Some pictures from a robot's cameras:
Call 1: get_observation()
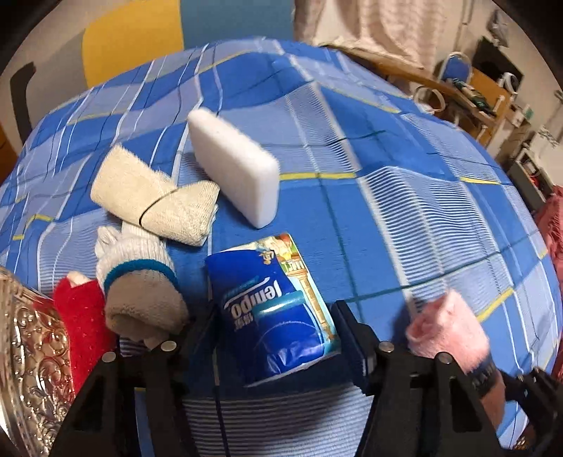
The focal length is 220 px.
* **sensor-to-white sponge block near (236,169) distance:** 12.0 cm
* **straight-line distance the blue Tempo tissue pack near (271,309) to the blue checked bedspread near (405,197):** 15.8 cm
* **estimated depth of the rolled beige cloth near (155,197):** 13.0 cm
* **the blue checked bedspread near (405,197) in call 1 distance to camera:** 17.0 cm
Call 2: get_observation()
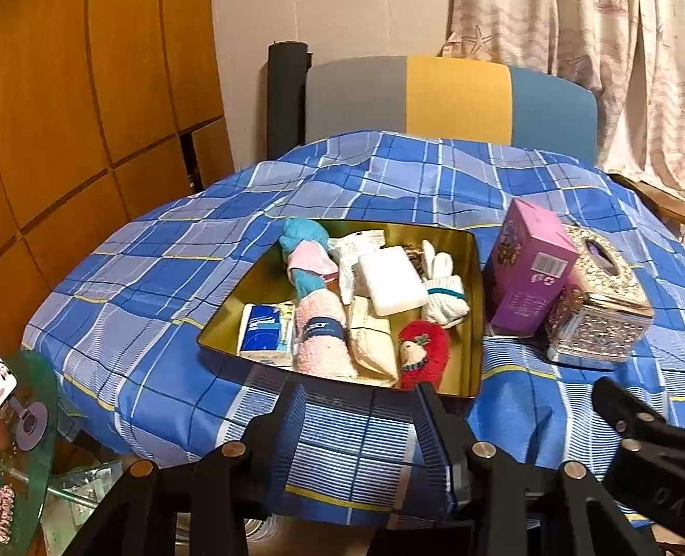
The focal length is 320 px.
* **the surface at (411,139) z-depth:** 85.1 cm
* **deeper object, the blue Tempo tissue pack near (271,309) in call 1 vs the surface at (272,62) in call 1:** the surface at (272,62) in call 1
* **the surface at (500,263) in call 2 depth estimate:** 32.4 cm
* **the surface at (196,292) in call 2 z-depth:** 45.6 cm
